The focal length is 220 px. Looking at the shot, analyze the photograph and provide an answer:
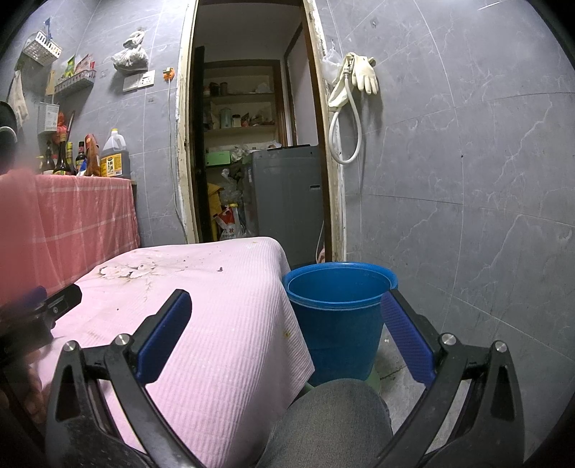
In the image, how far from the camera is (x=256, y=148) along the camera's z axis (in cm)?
217.0

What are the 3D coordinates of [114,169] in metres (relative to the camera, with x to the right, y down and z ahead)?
(-0.703, -0.246, 0.695)

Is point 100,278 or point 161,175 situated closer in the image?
point 100,278

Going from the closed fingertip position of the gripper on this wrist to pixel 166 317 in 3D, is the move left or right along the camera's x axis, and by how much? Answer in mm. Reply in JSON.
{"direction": "left", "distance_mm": 53}

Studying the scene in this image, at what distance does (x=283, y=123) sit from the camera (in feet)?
6.779

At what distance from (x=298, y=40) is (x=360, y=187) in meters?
1.558

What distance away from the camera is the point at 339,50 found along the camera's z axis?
88.1 centimetres

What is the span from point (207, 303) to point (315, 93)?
3.839 feet

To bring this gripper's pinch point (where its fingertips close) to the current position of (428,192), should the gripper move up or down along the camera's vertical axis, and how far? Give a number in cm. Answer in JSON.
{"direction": "up", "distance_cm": 16.2}

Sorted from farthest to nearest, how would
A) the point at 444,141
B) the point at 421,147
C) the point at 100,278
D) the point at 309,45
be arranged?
1. the point at 309,45
2. the point at 421,147
3. the point at 444,141
4. the point at 100,278

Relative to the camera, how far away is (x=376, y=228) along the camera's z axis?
3.136 feet

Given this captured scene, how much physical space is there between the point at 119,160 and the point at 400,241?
3.952 feet

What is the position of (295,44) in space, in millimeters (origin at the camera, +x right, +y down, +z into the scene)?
(114, -1730, 1533)

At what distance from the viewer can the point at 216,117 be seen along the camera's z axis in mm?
2004

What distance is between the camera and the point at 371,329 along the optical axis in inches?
15.34

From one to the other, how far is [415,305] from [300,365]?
647 mm

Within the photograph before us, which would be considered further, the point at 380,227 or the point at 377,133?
the point at 380,227

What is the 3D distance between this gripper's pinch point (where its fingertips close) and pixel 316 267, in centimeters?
48.3

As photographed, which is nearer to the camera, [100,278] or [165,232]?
[100,278]

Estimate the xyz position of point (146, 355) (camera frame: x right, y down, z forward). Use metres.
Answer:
(-0.050, 0.046, 0.060)

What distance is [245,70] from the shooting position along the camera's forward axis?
1.951 meters

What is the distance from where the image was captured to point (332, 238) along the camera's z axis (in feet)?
3.660

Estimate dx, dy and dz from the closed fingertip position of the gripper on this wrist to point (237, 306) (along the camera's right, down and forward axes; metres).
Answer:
(-0.057, 0.058, 0.126)

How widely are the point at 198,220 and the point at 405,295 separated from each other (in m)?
1.011

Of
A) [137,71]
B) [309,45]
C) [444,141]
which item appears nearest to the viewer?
[444,141]

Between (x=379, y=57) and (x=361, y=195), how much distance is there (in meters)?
0.678

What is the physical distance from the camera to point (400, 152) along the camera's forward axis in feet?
2.368
